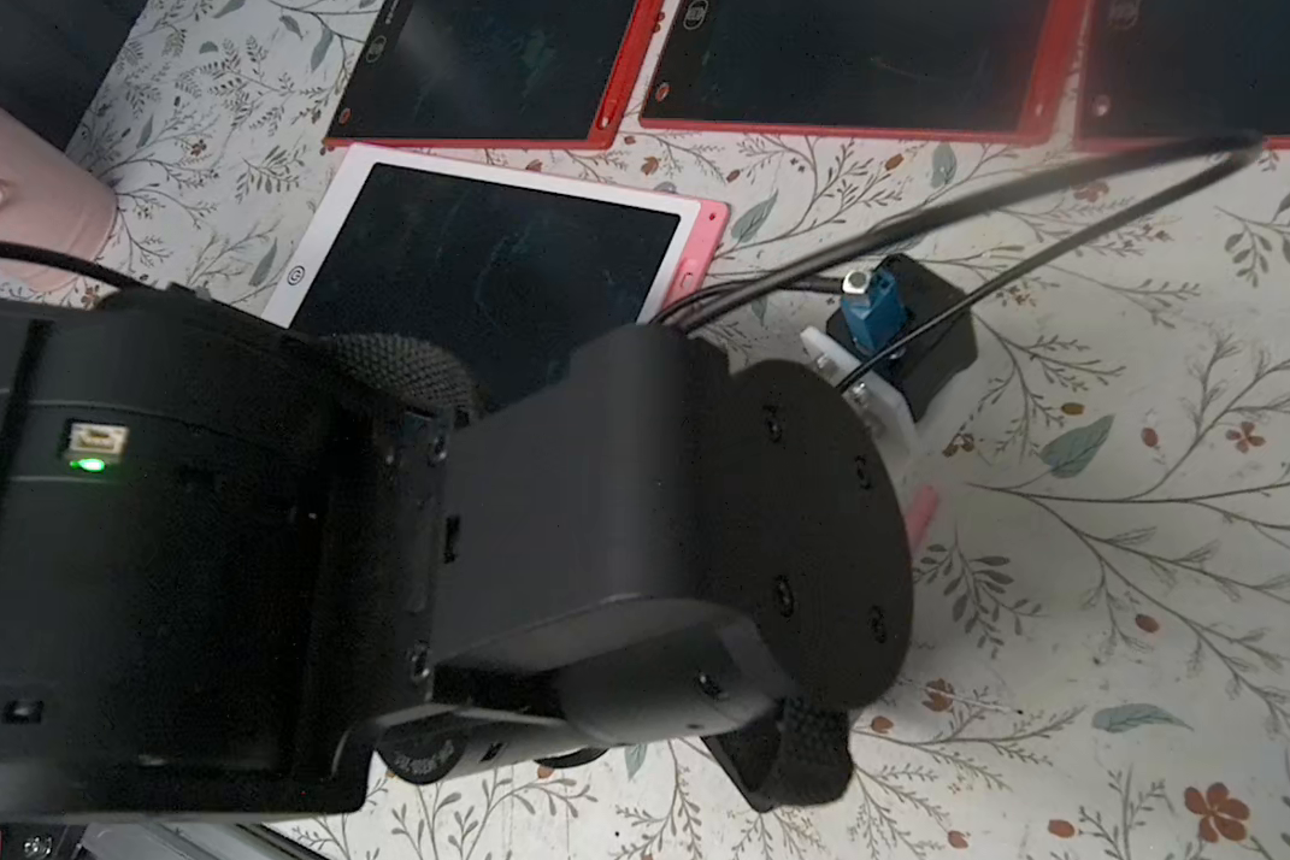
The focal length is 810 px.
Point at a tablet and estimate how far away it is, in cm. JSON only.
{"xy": [853, 22], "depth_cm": 42.7}
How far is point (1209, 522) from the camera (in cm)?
30.8
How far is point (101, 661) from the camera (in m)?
0.118
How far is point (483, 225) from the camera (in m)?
0.470
